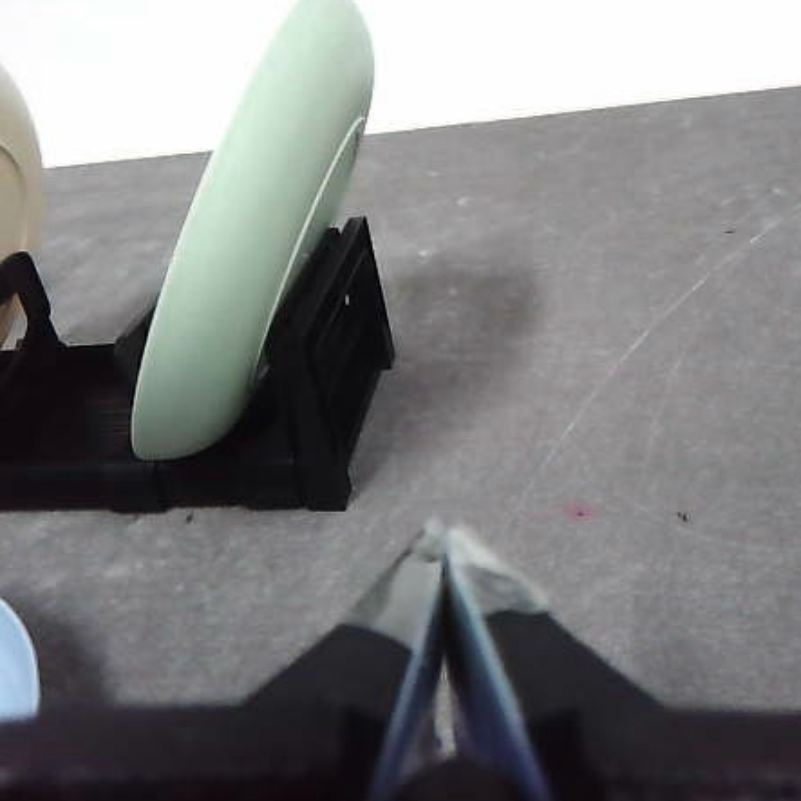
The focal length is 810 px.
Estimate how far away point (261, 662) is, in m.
0.27
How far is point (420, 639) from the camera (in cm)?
9.6
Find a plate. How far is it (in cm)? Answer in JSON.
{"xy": [273, 185], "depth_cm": 24.3}
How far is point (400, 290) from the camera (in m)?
0.48
